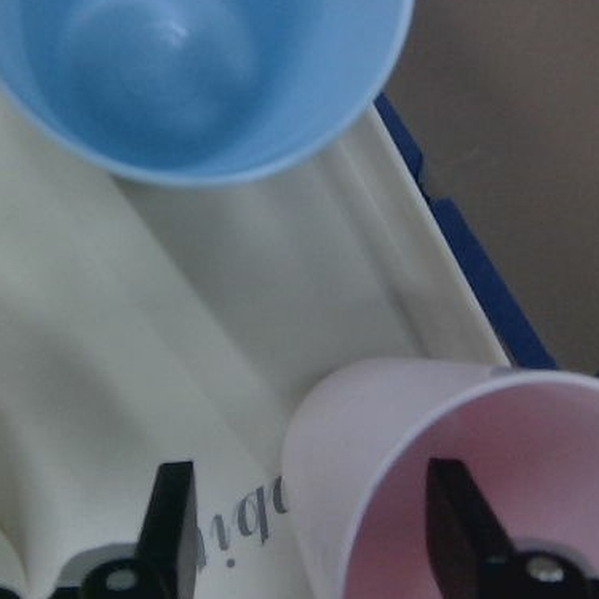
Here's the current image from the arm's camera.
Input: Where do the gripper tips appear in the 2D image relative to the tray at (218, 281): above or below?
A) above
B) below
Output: B)
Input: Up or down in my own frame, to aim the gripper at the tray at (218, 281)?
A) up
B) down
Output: A)
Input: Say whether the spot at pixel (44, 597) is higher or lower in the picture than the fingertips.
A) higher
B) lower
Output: B)
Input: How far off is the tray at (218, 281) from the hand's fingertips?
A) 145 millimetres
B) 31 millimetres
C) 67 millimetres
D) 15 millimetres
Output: C)
